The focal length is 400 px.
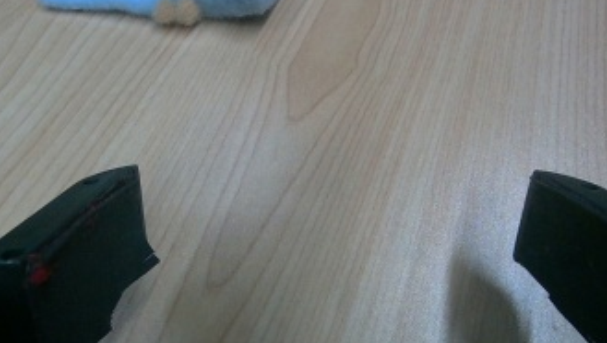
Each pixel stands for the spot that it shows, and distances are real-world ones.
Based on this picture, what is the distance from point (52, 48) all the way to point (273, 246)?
124mm

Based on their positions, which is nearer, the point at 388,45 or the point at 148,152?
the point at 148,152

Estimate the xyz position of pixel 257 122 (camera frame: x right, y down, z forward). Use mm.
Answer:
(-15, -16, 133)

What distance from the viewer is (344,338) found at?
9.8cm

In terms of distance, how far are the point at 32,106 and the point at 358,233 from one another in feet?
0.405

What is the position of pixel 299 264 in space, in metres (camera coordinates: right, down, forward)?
(-0.001, 0.025, 0.108)

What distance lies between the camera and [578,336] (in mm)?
97

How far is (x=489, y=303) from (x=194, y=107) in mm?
107

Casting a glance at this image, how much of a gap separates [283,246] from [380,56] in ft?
0.265

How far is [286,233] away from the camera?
0.113 m

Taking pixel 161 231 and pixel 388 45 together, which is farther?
pixel 388 45

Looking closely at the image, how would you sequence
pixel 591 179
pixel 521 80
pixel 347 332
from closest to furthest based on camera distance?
pixel 347 332 → pixel 591 179 → pixel 521 80

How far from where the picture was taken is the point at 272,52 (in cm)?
15.1

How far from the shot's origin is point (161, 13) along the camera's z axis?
0.518ft

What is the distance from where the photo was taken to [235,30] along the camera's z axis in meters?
0.158

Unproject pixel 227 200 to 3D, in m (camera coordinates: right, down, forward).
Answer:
(-0.023, 0.009, 0.119)

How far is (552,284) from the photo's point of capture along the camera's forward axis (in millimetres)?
81

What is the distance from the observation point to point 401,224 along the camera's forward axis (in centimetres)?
11.3

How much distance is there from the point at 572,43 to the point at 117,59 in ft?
0.560

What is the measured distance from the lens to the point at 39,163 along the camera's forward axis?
0.418 ft

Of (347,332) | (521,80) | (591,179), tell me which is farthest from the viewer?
(521,80)

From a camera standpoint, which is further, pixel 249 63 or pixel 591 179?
pixel 249 63
